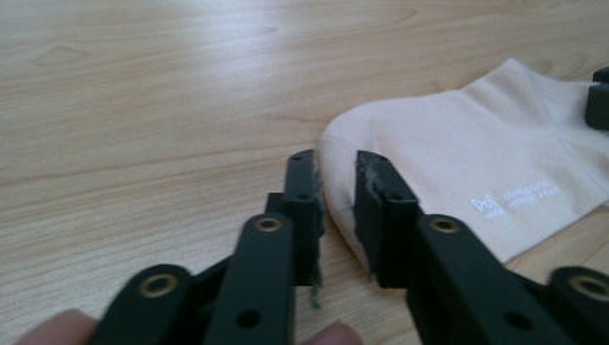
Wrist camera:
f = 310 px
distance from camera to point 533,81 = 17.2 centimeters
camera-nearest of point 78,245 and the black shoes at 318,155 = black shoes not visible
